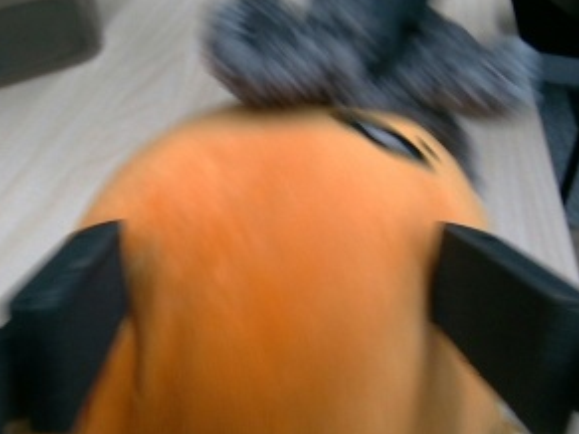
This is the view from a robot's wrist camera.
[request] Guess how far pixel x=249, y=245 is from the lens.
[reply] 86 mm or so.
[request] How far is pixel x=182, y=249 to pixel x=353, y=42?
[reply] Looks like 72 mm.
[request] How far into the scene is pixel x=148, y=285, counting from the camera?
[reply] Around 85 mm.
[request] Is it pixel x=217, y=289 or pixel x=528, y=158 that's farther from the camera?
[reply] Pixel x=528, y=158 is further away.
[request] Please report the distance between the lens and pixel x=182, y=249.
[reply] 86 mm from the camera.
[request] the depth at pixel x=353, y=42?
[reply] That's 116 mm.
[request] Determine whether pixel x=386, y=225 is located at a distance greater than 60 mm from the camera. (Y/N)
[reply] Y
